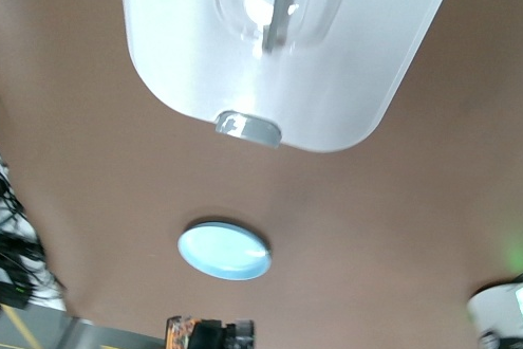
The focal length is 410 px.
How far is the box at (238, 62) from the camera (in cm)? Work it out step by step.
Real span ≈ 25.4 cm
Opposite edges: (132, 62), (411, 62)
Apparent span = 411 − 132 = 279 px
Depth = focal length × real span ÷ apparent span = 410 × 25.4 ÷ 279 = 37.3 cm
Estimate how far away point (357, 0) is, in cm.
31.6
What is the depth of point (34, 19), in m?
0.51
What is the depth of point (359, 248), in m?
0.82
